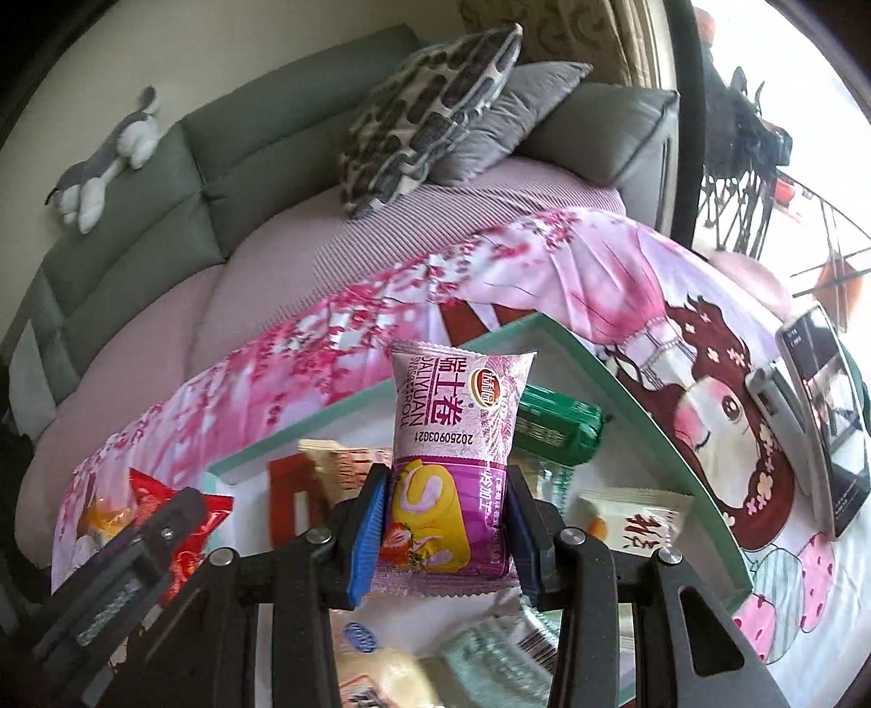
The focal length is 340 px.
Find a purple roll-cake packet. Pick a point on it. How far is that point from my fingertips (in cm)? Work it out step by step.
Where the fingertips would meet: pixel (444, 476), depth ~ 12.9 cm
Purple roll-cake packet: pixel (458, 436), depth ~ 10.6 cm
Forward = object depth - fingertip depth = 10.6 - 12.9 = -2.3 cm
Right of the fingertips ~ 0.4 cm
Down from the fingertips ~ -2.0 cm
Distance = sqrt(forward**2 + right**2 + down**2) = sqrt((-2.3)**2 + 0.4**2 + (-2.0)**2) = 3.1 cm
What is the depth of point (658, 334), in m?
0.222
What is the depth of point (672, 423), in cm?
17.9
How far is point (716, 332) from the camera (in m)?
0.212
